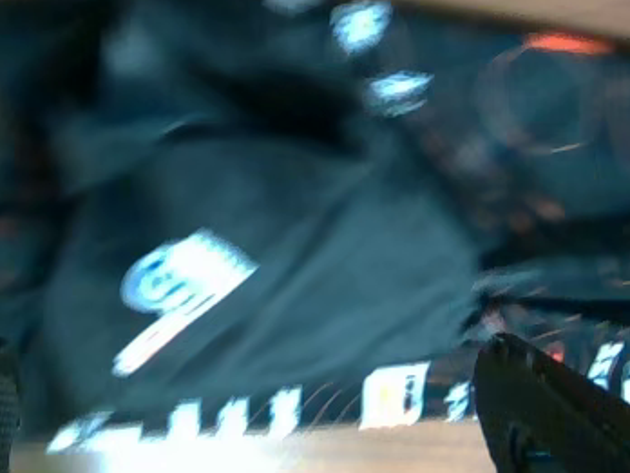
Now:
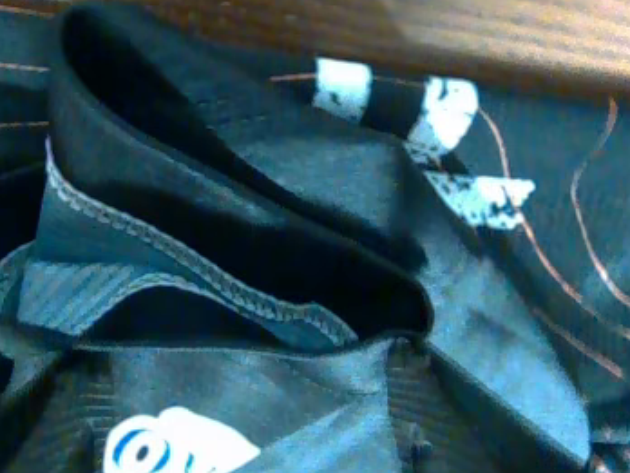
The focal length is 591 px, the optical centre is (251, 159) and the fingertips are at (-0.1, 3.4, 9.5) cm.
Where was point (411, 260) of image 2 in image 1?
[355, 106]
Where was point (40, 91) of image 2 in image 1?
[100, 1]
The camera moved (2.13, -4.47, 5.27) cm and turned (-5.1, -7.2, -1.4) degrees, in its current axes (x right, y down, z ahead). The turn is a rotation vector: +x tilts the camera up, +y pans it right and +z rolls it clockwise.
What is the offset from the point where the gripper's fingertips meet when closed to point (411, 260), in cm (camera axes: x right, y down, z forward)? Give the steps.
In image 1: (355, 106)
Lens distortion: small
Corrected for the turn = (355, 106) rotated by (5.1, 7.2, 1.4) degrees = (438, 53)
Disparity in y = 53 - 260 = -207 px
Pixels from centre = 53 - 159 = -106 px
Depth = (focal length * move down - pixels from centre * move ahead) / disparity = (591 * (-4.47) - (-106) * 5.27) / (-207) = (-2641.77 - (-558.62)) / (-207) = -2083.15 / (-207) = 10.1 cm
Right of the camera = (x - centre x) * depth / focal length = (411 - 251) * 10.1 / 591 = 2.7 cm
Down from the camera = (y - centre y) * depth / focal length = (260 - 159) * 10.1 / 591 = 1.7 cm
From the fingertips = (right, down, depth) - fingertips = (2.7, 1.7, 10.1) - (-0.1, 3.4, 9.5) = (2.8, -1.7, 0.6) cm
Would closing now pinch that exact spot? maybe
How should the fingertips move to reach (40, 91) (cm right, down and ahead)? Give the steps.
In image 1: (100, 1)
Lens distortion: small
Corrected for the turn = (100, 1) rotated by (5.1, 7.2, 1.4) degrees = (178, -55)
Disparity in y = -55 - 91 = -146 px
Pixels from centre = -55 - 159 = -214 px
Depth = (focal length * move down - pixels from centre * move ahead) / disparity = (591 * (-4.47) - (-214) * 5.27) / (-146) = (-2641.77 - (-1127.78)) / (-146) = -1513.99 / (-146) = 10.4 cm
Right of the camera = (x - centre x) * depth / focal length = (40 - 251) * 10.4 / 591 = -3.7 cm
Down from the camera = (y - centre y) * depth / focal length = (91 - 159) * 10.4 / 591 = -1.2 cm
From the fingertips = (right, down, depth) - fingertips = (-3.7, -1.2, 10.4) - (-0.1, 3.4, 9.5) = (-3.6, -4.6, 0.9) cm
Would closing now pinch that exact spot? no
